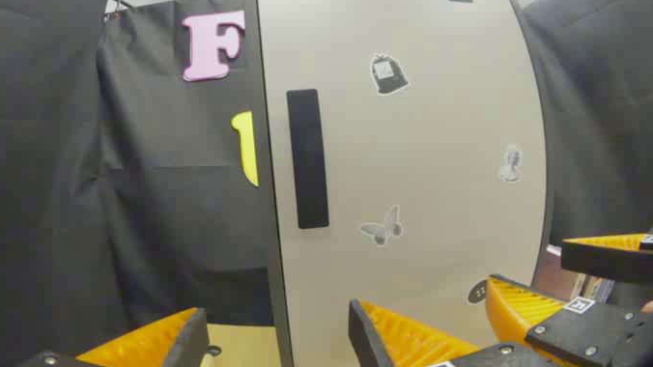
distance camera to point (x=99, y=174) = 84.8 centimeters
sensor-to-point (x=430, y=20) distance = 34.3 centimeters
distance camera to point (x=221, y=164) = 96.4 centimeters
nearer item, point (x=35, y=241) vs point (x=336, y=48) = point (x=336, y=48)
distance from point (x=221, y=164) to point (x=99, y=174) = 44.1 centimeters
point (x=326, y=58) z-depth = 33.1 centimeters
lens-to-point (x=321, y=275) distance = 35.0 centimeters
